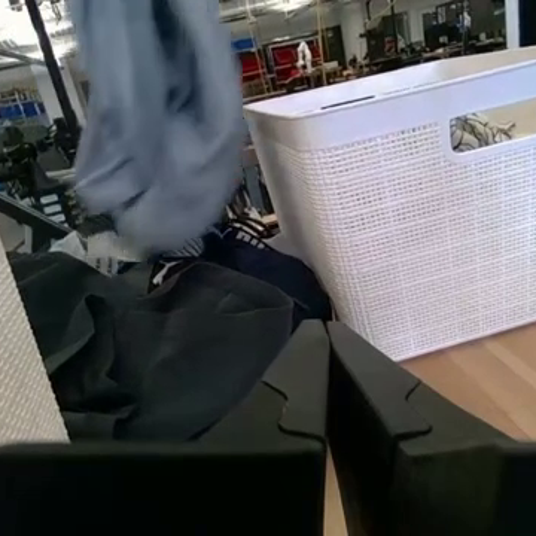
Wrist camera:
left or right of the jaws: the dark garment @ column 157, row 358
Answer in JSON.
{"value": "left"}
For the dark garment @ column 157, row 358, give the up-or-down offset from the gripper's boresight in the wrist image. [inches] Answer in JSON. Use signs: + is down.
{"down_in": 6}
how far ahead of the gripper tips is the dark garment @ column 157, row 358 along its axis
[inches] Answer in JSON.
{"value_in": 9}
